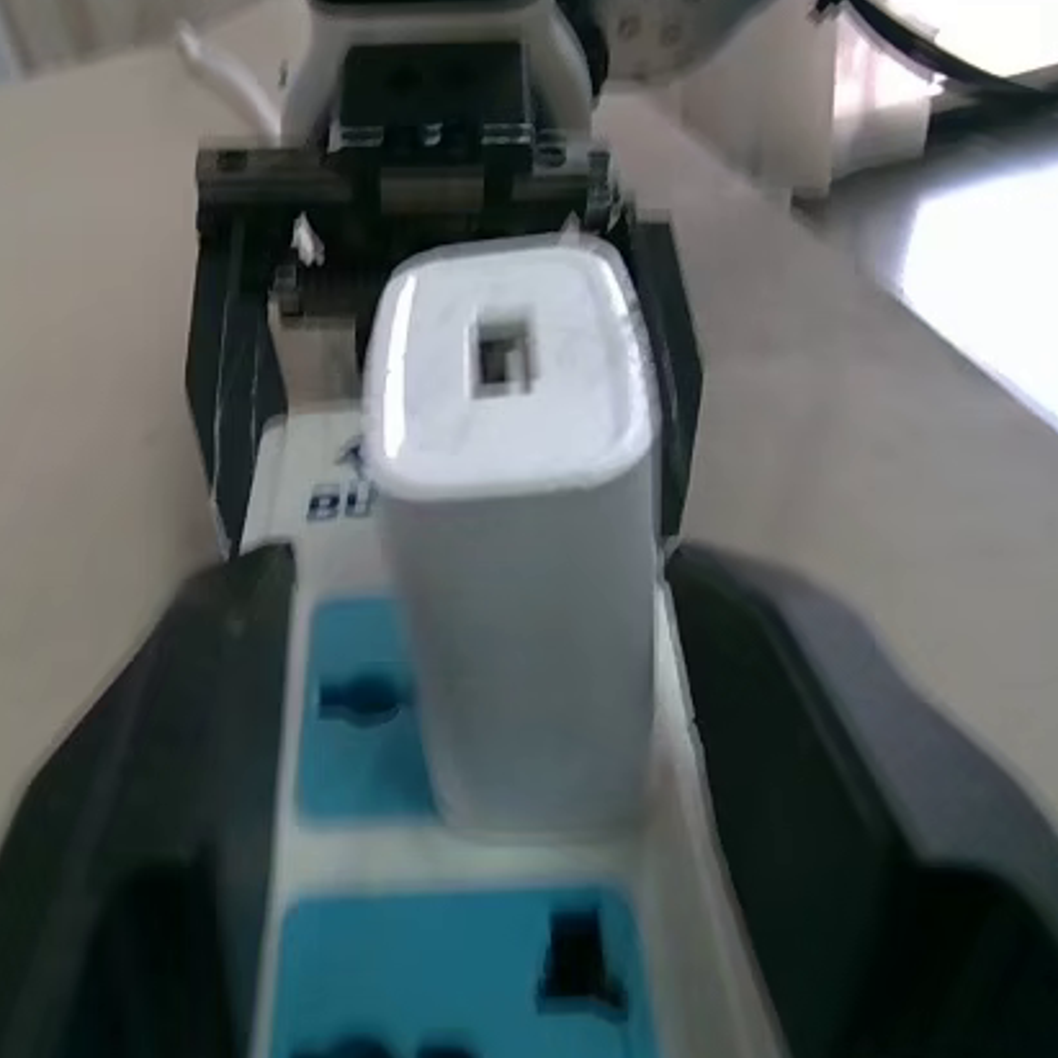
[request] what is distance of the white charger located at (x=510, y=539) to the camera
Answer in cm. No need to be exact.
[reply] Somewhere near 8 cm.
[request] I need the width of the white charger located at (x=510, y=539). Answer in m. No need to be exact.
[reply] About 0.02 m across.
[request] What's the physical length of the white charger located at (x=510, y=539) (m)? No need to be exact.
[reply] It measures roughly 0.06 m.
